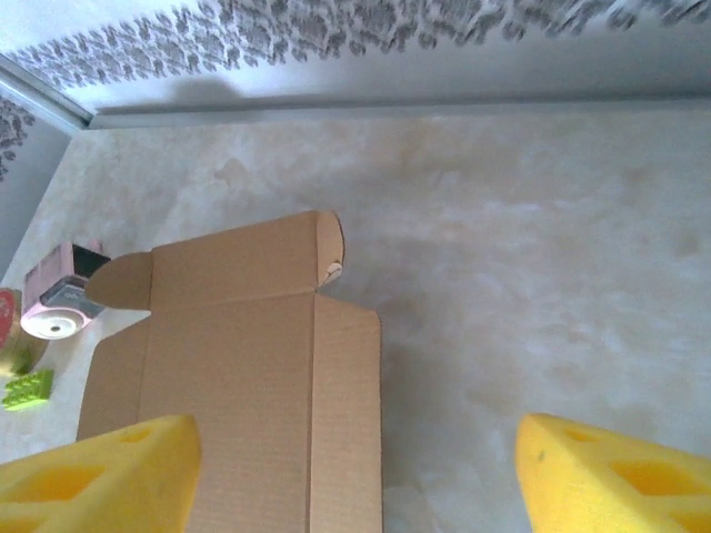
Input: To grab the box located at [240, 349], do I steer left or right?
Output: Left.
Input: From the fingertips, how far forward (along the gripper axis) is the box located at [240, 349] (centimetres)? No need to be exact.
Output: 15 centimetres.
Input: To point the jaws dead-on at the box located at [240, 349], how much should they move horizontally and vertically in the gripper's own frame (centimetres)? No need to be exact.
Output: 7 centimetres left, 9 centimetres down.
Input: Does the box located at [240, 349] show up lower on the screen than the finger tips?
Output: No.
